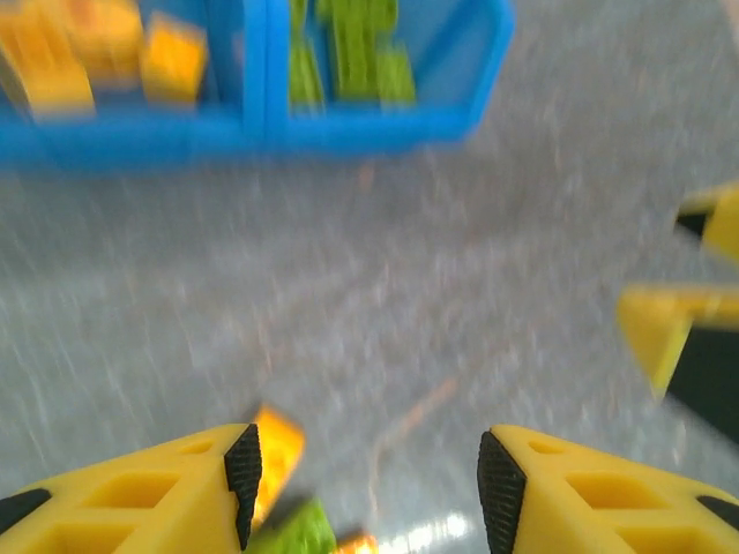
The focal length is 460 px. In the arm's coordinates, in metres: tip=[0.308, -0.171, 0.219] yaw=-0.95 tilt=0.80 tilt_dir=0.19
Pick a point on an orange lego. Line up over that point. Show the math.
Orange lego: pixel (176, 51)
Going straight down, the gripper lands at: (245, 415)
Offset right in the image ~ -0.058 m
Offset up in the image ~ 0.211 m
Image right, in the arm's axes = (cos(yaw), sin(yaw)) = (cos(-0.95), sin(-0.95)) = (0.582, -0.813)
Image up, in the arm's axes = (-sin(yaw), cos(yaw)) = (0.813, 0.582)
Move = offset right * image right + offset up * image up = -0.058 * (0.582, -0.813) + 0.211 * (0.813, 0.582) = (0.138, 0.170) m
New position = tip + move = (0.308, -0.171) + (0.138, 0.170) = (0.446, -0.001) m
Length of the move = sqrt(0.138**2 + 0.170**2) = 0.219 m
Lined up before the move (within 0.02 m)? 0.219 >= 0.02, so no
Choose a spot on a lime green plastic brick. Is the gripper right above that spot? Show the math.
Lime green plastic brick: pixel (396, 85)
Going straight down, the gripper lands at: (245, 415)
Offset right in the image ~ 0.099 m
Offset up in the image ~ 0.245 m
Image right, in the arm's axes = (cos(yaw), sin(yaw)) = (cos(-0.95), sin(-0.95)) = (0.582, -0.813)
Image up, in the arm's axes = (-sin(yaw), cos(yaw)) = (0.813, 0.582)
Move = offset right * image right + offset up * image up = 0.099 * (0.582, -0.813) + 0.245 * (0.813, 0.582) = (0.257, 0.062) m
New position = tip + move = (0.308, -0.171) + (0.257, 0.062) = (0.565, -0.109) m
Length of the move = sqrt(0.257**2 + 0.062**2) = 0.264 m
Lined up (within 0.02 m)? 0.264 >= 0.02, so no
